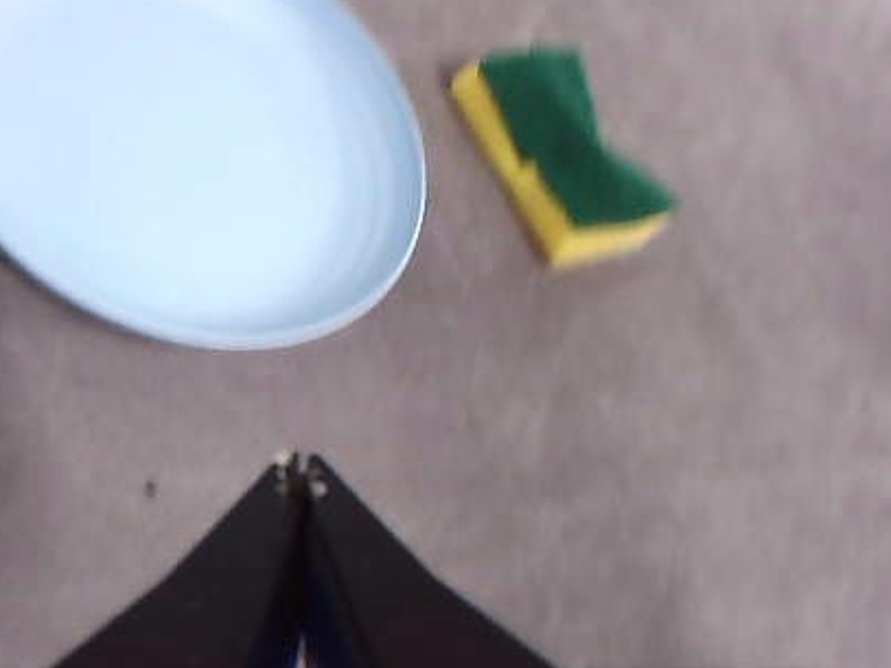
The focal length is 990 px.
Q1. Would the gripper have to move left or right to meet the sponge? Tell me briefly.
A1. Measured against the claw, the sponge lies right.

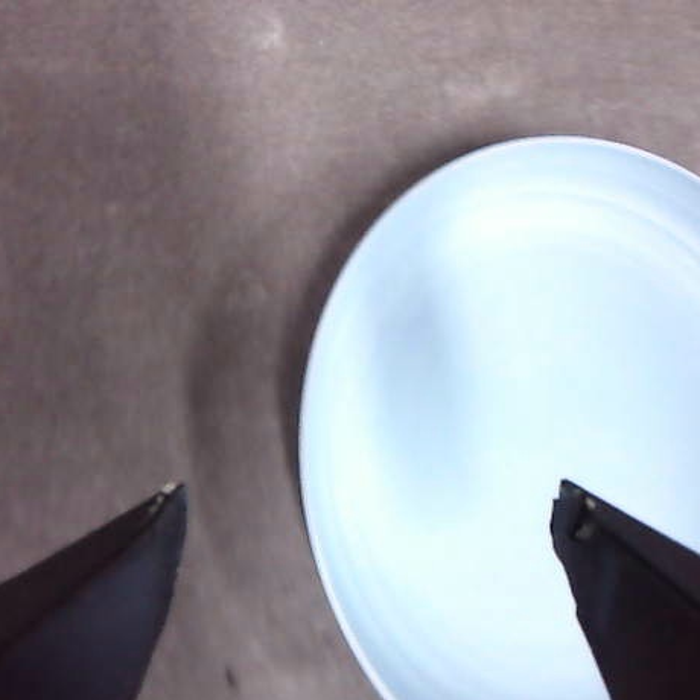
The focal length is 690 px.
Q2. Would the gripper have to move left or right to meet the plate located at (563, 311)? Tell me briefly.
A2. Measured against the claw, the plate lies right.

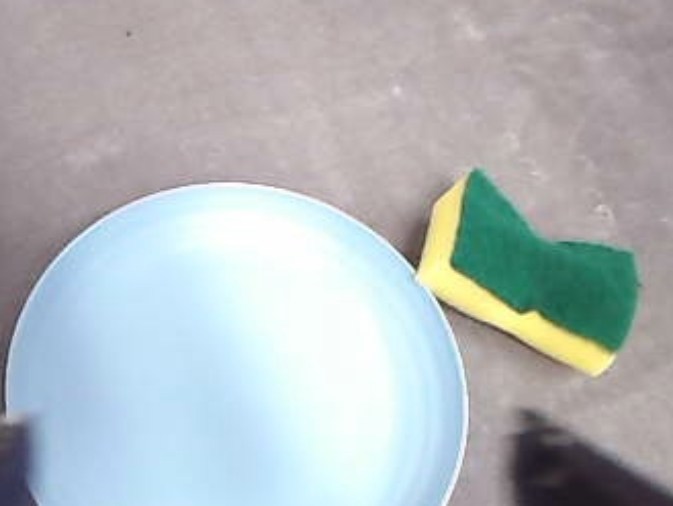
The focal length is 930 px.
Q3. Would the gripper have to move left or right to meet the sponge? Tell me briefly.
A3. Measured against the claw, the sponge lies right.

